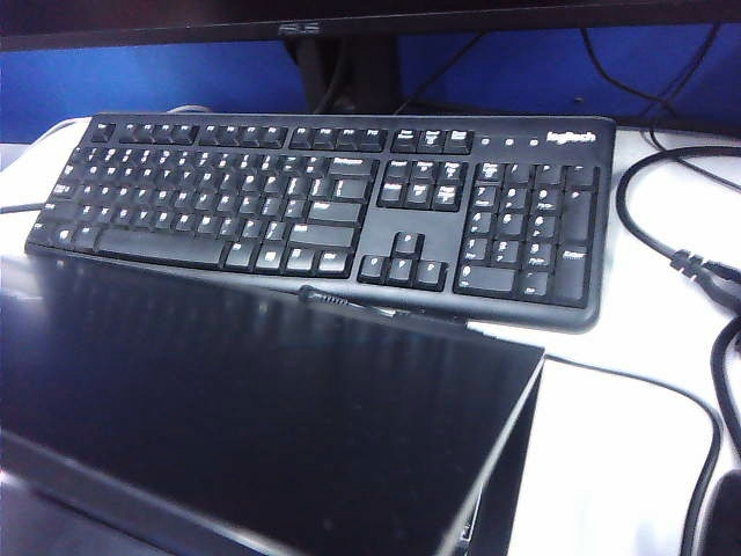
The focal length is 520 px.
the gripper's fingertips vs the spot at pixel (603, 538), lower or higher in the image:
higher
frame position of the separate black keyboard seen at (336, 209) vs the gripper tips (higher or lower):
higher
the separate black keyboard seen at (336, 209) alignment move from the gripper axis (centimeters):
3 to the left / 7 down
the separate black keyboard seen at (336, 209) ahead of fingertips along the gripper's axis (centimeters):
28
